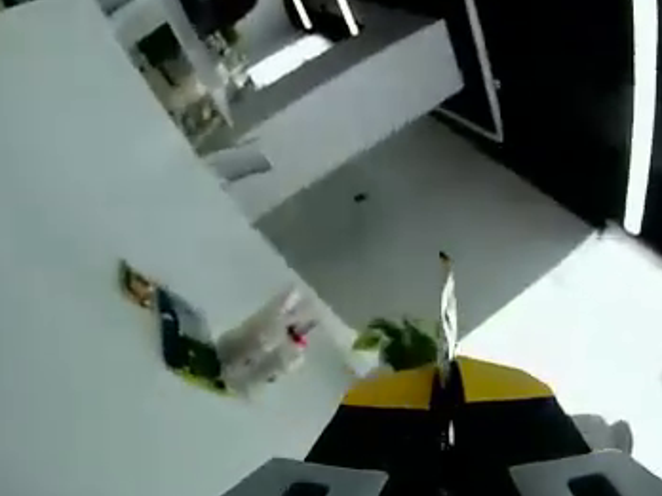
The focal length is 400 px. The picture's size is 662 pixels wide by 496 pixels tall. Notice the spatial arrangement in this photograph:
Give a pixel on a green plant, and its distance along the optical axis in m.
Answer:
[398,339], 1.270 m

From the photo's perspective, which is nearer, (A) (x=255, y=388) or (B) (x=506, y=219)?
(A) (x=255, y=388)

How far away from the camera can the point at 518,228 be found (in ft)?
9.79

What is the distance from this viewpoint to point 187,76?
407.5cm

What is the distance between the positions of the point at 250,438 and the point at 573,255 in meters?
2.86

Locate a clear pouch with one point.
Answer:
(446,299)

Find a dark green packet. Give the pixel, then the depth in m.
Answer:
(179,343), 0.509 m

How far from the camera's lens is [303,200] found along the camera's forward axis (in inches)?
163.31

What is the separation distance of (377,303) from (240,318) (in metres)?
2.44

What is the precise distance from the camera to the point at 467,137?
3.82 meters

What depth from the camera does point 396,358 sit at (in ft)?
4.06

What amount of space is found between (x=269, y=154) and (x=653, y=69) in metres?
2.63

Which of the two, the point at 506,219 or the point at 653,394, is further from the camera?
the point at 506,219

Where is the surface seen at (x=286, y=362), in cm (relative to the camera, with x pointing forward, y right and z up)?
(57.9, -7.2, -16.7)

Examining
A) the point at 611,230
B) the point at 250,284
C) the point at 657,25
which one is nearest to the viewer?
the point at 250,284

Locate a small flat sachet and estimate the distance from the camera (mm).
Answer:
[137, 284], 503 mm

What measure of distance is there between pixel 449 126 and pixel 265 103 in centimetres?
206.9

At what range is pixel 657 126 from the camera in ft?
5.05

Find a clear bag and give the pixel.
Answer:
(267,335)

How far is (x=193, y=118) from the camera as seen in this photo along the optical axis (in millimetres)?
4097

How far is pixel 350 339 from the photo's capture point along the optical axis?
1.70m

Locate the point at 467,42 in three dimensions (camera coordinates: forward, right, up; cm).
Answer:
(292.8, 108.3, 171.8)
